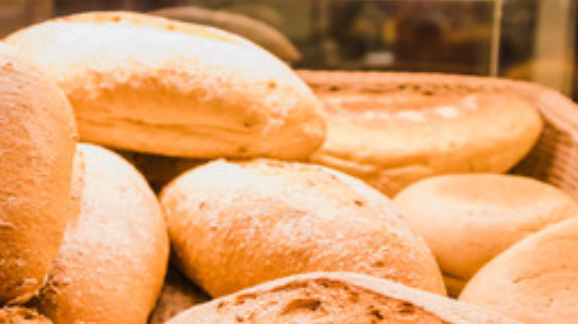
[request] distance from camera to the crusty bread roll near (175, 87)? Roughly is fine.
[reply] 36 cm.
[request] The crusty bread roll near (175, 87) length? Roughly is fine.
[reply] 15 cm.
